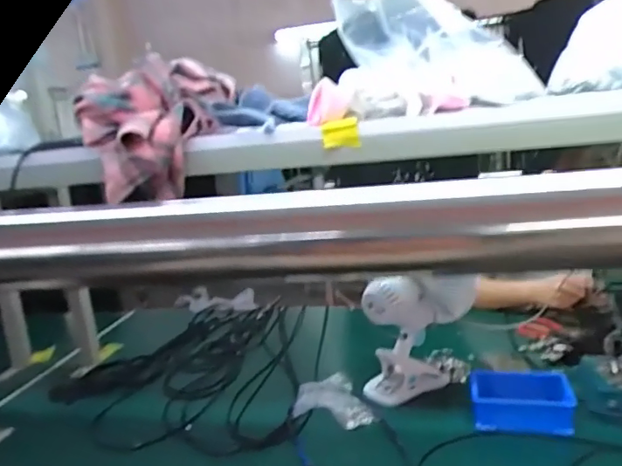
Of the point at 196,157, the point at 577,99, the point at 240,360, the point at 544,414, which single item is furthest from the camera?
the point at 240,360

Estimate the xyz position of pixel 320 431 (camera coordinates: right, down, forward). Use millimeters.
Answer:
(15, 320, 839)

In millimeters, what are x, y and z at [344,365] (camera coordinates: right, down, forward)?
(125, 494, 1947)

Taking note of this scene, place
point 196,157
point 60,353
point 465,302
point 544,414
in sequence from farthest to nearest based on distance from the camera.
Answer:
point 60,353 → point 465,302 → point 544,414 → point 196,157

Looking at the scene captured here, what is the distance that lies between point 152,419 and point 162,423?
21mm

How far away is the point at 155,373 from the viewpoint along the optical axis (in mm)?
1072

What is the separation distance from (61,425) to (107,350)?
13.24 inches

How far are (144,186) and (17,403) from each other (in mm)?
739

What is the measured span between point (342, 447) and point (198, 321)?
2.052 ft

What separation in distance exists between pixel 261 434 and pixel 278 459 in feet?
0.304

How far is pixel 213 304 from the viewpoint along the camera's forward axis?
4.648 feet

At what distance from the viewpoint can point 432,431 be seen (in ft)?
2.719

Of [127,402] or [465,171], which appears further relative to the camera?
[465,171]

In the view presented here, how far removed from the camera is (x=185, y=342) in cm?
121.1

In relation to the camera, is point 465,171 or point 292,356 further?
point 465,171

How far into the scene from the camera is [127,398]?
3.298 feet

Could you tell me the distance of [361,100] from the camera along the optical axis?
0.674 metres

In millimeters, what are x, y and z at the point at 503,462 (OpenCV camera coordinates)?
(267, 318, 724)

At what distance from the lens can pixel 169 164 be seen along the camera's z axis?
25.38 inches

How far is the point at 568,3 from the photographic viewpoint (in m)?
1.662

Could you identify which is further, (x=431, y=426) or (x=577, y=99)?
(x=431, y=426)

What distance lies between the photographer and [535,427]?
2.596 ft

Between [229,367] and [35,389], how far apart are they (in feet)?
1.321
